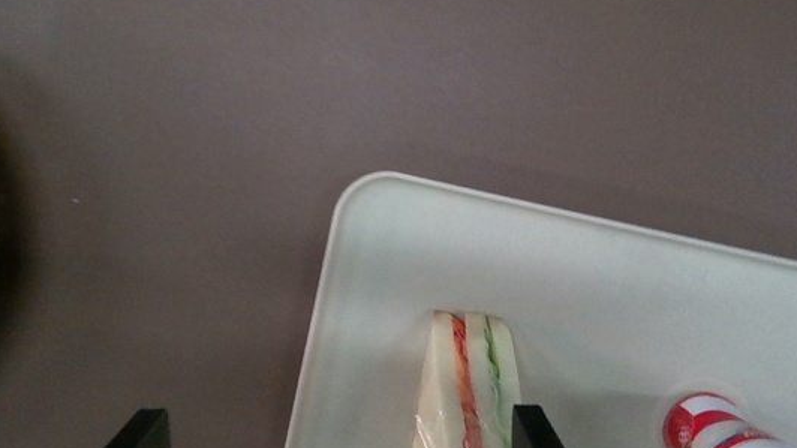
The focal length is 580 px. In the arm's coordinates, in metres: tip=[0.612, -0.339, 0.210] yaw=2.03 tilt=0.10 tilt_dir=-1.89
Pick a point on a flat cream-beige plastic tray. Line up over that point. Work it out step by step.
Flat cream-beige plastic tray: at (601, 268)
Where the gripper would land: (383, 255)
Error right in the picture ≈ 0.134 m
Error up in the picture ≈ -0.008 m
Picture right, in the arm's axes = (cos(yaw), sin(yaw)) = (cos(2.03), sin(2.03)) = (-0.443, 0.896)
Picture up, in the arm's axes = (-sin(yaw), cos(yaw)) = (-0.896, -0.443)
Move = error right * picture right + error up * picture up = 0.134 * (-0.443, 0.896) + (-0.008) * (-0.896, -0.443) = (-0.052, 0.124) m
New position = tip + move = (0.612, -0.339) + (-0.052, 0.124) = (0.560, -0.215) m
Length of the move = sqrt((-0.052)^2 + 0.124^2) = 0.134 m
Lined up already (within 0.02 m)? 0.134 >= 0.02, so no
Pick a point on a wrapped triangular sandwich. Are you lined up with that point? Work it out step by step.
Wrapped triangular sandwich: at (466, 426)
Where the gripper would land: (383, 255)
Error right in the picture ≈ 0.049 m
Error up in the picture ≈ -0.082 m
Picture right, in the arm's axes = (cos(yaw), sin(yaw)) = (cos(2.03), sin(2.03)) = (-0.443, 0.896)
Picture up, in the arm's axes = (-sin(yaw), cos(yaw)) = (-0.896, -0.443)
Move = error right * picture right + error up * picture up = 0.049 * (-0.443, 0.896) + (-0.082) * (-0.896, -0.443) = (0.052, 0.080) m
New position = tip + move = (0.612, -0.339) + (0.052, 0.080) = (0.664, -0.259) m
Length of the move = sqrt(0.052^2 + 0.080^2) = 0.095 m
Lined up (within 0.02 m)? 0.095 >= 0.02, so no
